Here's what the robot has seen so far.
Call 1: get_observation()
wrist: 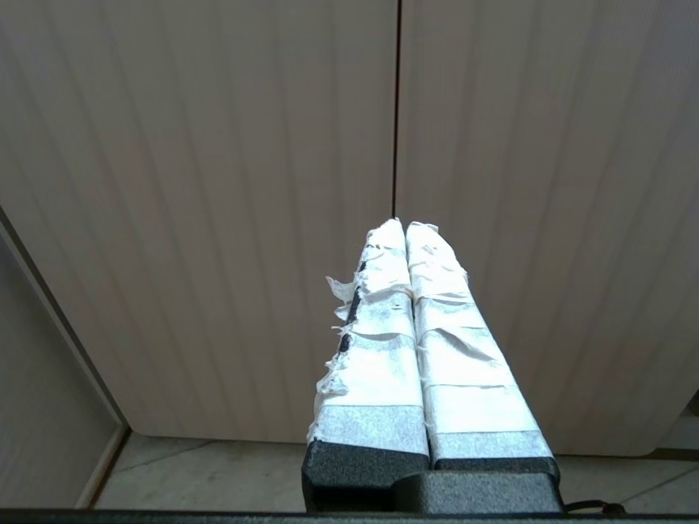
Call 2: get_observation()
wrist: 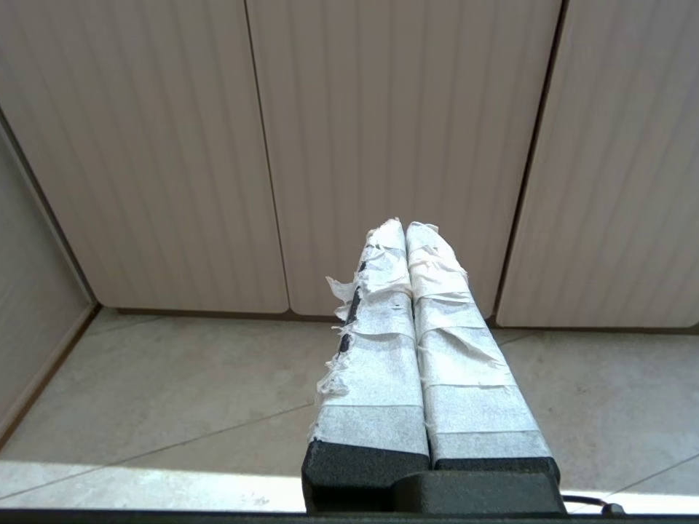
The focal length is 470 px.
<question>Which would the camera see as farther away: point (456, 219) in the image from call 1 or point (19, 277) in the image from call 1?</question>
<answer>Point (19, 277) in the image from call 1.</answer>
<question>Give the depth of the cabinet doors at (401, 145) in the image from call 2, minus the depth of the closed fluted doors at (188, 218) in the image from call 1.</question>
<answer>25.7 cm.</answer>
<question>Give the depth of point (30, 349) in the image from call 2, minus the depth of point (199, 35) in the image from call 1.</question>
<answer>53.7 cm.</answer>
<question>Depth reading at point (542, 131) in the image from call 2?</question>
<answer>72.6 cm.</answer>
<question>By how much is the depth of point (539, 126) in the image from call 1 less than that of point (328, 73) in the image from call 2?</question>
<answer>28.4 cm.</answer>
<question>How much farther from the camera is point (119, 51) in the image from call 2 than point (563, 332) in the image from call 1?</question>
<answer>12.3 cm.</answer>
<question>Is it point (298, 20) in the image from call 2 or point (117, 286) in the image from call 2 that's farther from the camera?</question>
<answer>Point (117, 286) in the image from call 2.</answer>
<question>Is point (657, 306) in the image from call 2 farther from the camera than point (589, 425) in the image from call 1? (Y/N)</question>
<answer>Y.</answer>
